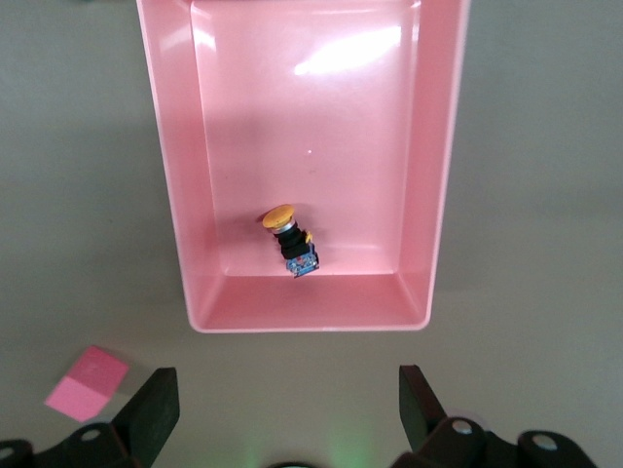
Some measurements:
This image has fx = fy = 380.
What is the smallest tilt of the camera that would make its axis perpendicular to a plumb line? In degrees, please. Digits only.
67
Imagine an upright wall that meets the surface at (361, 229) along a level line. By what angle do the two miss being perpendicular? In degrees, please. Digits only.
1
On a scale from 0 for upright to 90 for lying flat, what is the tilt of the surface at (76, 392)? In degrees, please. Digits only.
86
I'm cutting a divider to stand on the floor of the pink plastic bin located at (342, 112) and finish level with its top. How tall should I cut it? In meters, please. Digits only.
0.096
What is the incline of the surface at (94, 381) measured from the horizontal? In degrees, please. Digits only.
88
